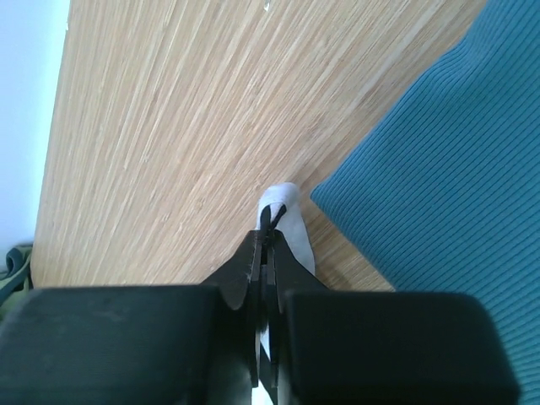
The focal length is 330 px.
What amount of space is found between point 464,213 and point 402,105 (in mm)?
35

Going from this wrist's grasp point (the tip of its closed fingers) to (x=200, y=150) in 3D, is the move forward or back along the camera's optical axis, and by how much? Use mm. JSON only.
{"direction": "forward", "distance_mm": 64}

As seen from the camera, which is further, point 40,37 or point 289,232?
point 40,37

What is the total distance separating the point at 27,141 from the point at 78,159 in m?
0.122

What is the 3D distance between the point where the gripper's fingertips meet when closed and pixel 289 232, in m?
0.016

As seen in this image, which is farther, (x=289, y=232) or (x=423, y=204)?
(x=289, y=232)

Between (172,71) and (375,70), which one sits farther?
(172,71)

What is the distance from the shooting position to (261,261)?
0.116 m

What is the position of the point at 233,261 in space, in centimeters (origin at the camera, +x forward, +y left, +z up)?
(10.7, 1.2, -1.9)

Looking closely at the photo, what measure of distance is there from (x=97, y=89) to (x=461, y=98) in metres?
0.304

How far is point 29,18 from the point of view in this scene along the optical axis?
0.310m

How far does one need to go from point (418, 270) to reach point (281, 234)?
0.191 feet

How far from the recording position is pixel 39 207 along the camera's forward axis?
0.487 m

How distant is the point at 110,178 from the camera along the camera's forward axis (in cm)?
30.7

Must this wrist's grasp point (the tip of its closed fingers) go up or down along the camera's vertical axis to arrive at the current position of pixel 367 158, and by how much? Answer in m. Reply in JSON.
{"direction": "up", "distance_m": 0.032}

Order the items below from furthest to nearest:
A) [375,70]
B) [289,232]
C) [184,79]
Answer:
[184,79], [289,232], [375,70]

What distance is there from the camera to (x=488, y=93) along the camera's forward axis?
0.268 feet

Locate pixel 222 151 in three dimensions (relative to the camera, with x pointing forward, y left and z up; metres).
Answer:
(0.199, 0.029, 0.030)

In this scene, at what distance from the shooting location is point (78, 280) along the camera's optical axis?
42.3 centimetres

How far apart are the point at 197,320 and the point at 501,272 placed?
0.270 feet

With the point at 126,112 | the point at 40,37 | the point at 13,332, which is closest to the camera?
the point at 13,332

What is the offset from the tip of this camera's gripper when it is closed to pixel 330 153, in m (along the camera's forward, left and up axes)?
(0.002, -0.030, 0.040)

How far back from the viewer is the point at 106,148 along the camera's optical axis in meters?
0.303

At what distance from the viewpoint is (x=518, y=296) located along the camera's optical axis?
0.272ft

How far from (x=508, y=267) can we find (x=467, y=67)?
0.173 ft

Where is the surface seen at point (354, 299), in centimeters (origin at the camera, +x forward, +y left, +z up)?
(3.5, -0.9, -1.0)

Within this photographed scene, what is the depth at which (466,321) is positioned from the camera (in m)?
0.033
